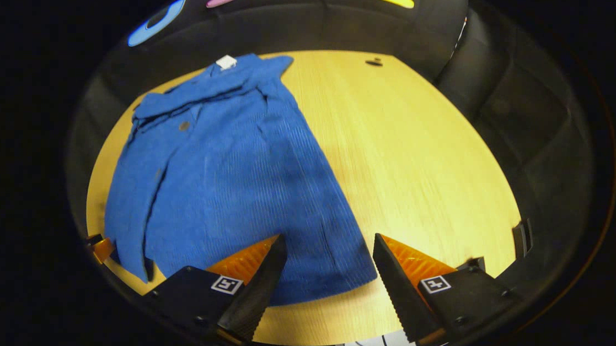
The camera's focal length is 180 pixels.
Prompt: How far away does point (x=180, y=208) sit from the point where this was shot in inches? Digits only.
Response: 7.0

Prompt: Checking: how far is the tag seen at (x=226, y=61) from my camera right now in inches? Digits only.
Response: 16.5

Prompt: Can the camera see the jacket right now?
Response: Yep

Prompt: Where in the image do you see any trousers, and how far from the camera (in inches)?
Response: No trousers in this image

